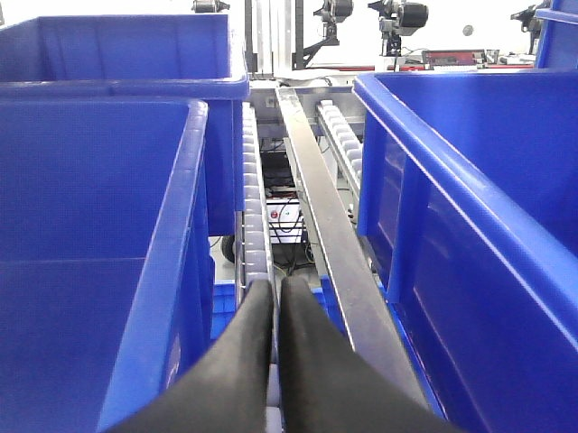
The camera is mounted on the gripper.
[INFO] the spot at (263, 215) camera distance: 55 cm
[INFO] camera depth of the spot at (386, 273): 39 cm
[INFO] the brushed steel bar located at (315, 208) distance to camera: 46 cm
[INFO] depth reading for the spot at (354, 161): 70 cm
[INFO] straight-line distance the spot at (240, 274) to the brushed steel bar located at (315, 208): 10 cm
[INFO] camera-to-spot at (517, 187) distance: 47 cm
